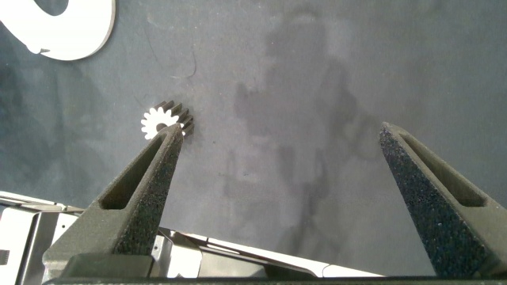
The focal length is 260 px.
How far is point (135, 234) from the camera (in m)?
0.08
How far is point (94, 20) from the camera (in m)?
0.27
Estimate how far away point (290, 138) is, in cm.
30.2
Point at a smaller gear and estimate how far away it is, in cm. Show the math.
Location: (168, 114)
Edge pixels: (141, 121), (192, 117)
Size in pixels = √((192 - 141)² + (121 - 117)²) = 51 px
Actual size ≈ 5.6 cm
Distance from the camera = focal length · actual size / size in pixels = 260 · 5.6 / 51 = 28.5 cm
